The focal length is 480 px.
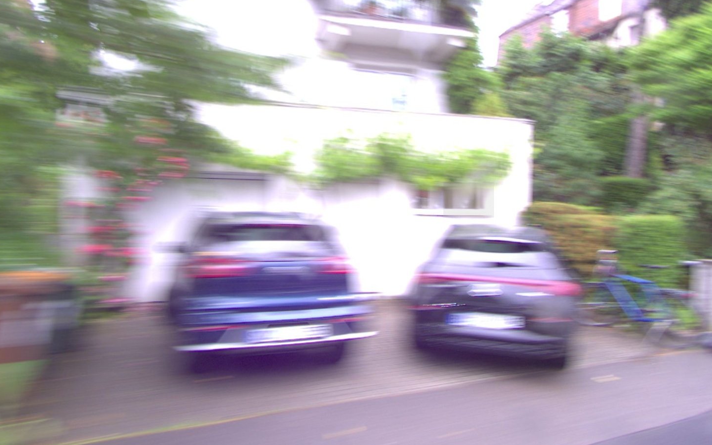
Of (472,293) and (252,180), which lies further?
(252,180)

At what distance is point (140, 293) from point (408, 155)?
528 cm

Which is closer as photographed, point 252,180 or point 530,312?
point 530,312

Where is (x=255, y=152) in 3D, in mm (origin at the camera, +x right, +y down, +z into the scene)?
(-1728, -1144, 8228)

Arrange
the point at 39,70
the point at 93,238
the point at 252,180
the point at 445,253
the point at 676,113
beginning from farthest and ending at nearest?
the point at 676,113, the point at 252,180, the point at 93,238, the point at 445,253, the point at 39,70

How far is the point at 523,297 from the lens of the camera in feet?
15.1

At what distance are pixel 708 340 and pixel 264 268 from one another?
5.80 metres

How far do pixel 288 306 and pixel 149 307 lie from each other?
4.87 metres

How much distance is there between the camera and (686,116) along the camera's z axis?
9.64 meters

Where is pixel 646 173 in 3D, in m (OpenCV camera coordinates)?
(7.85, -1.28, 13.75)

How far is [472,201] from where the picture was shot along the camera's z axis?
1044cm

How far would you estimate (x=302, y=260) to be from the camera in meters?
4.28

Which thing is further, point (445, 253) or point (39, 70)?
point (445, 253)

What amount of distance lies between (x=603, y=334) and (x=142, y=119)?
6.60m

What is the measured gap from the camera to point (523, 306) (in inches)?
183

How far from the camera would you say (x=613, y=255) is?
7642mm

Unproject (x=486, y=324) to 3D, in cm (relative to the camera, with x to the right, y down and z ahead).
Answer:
(124, 94, 469)

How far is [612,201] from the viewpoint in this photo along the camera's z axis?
39.5 feet

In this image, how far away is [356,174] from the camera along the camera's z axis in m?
8.86

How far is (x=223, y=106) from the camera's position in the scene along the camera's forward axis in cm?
390

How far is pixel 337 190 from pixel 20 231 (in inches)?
203

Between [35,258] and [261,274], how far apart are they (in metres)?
3.76

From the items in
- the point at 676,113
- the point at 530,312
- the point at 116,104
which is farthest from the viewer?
the point at 676,113
